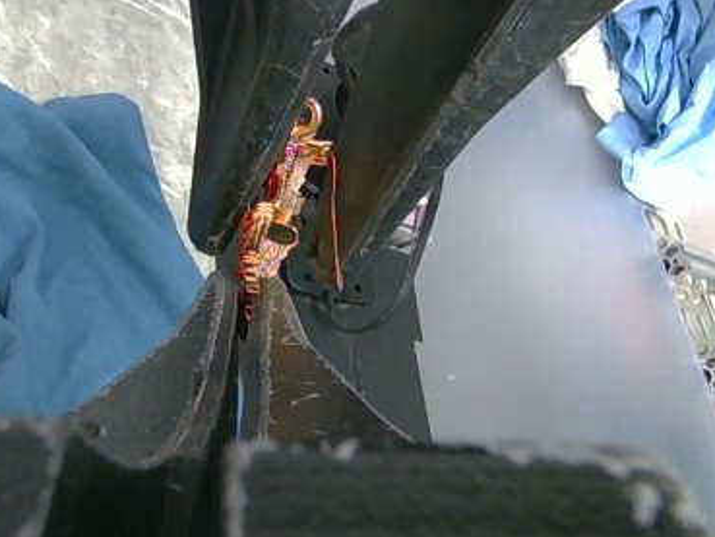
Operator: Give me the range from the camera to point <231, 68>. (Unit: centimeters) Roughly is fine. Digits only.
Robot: 14
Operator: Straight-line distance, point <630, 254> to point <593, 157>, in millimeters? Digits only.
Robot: 113
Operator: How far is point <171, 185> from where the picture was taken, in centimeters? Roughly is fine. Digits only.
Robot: 44
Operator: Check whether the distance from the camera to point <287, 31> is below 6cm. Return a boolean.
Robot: False
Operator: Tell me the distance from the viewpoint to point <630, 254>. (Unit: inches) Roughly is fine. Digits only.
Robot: 30
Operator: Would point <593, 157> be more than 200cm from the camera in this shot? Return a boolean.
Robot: False
